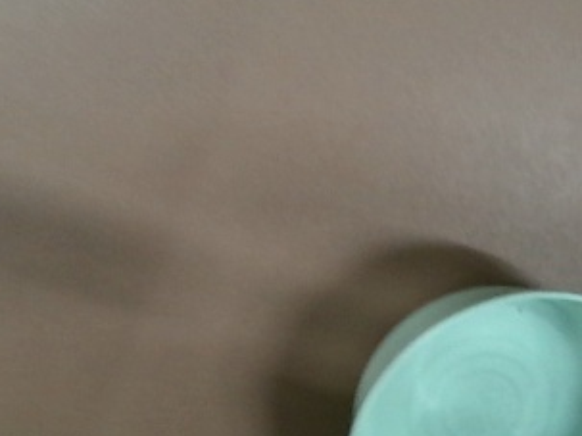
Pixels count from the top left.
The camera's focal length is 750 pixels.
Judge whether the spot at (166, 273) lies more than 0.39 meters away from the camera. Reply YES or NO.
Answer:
NO
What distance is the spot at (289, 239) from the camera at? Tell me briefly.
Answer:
0.264 meters from the camera.
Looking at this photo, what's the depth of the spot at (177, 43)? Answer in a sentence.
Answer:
The depth is 0.248 meters.
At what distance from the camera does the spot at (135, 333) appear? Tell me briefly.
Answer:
Somewhere near 0.265 meters.
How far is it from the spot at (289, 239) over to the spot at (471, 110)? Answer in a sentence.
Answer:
My estimate is 0.078 meters.
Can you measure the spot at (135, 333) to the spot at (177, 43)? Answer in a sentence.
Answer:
I get 0.102 meters.
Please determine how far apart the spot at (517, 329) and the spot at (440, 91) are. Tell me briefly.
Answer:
approx 0.093 meters
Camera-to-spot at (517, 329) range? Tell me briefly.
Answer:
0.276 meters or so.
